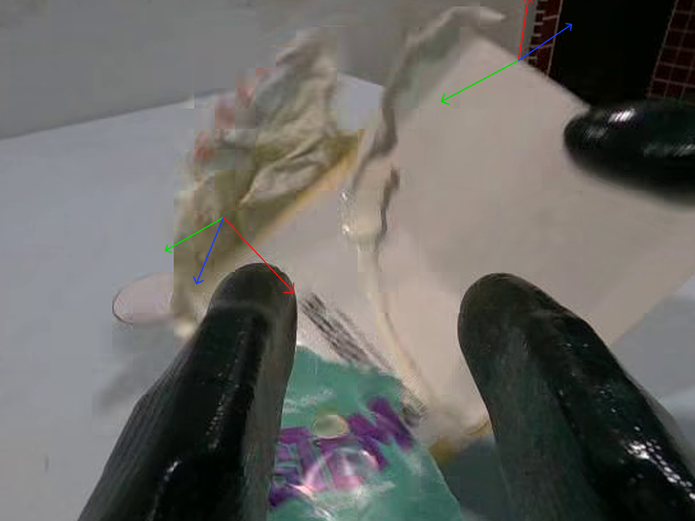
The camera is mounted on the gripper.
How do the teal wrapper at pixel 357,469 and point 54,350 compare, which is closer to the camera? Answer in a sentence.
Between the teal wrapper at pixel 357,469 and point 54,350, the one closer to the camera is the teal wrapper at pixel 357,469.
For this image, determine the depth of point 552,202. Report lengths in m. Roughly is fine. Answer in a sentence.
Along the camera's viewing axis, point 552,202 is 0.18 m out.
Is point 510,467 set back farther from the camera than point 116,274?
nope
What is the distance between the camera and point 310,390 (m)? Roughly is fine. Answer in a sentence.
The distance between the lens and point 310,390 is 0.19 m.
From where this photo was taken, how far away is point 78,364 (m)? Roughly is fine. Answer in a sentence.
In camera coordinates, point 78,364 has a depth of 0.24 m.
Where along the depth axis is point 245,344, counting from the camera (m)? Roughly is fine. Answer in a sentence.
Relative to the camera, point 245,344 sits at a depth of 0.07 m.
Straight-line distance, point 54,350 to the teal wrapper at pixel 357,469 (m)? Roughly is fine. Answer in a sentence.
Going straight from point 54,350 to the teal wrapper at pixel 357,469 covers 0.17 m.
